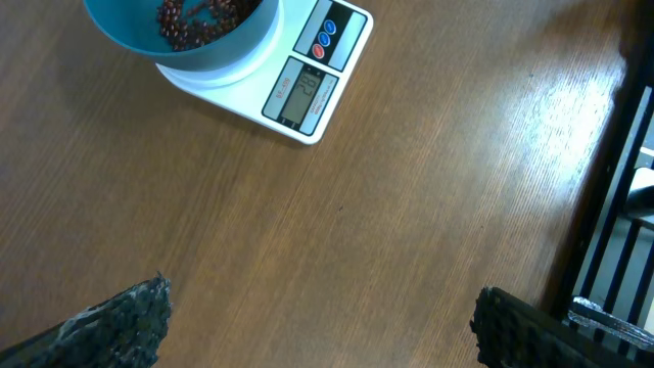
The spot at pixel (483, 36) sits 346 mm from the camera.
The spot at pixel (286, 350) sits 310 mm from the camera.
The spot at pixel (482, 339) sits 97 mm from the camera.
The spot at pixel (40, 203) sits 352 mm from the camera.
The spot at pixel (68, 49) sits 381 mm from the camera.
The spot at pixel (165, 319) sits 94 mm from the camera.
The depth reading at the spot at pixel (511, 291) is 304 mm.
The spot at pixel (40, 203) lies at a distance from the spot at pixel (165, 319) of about 368 mm.
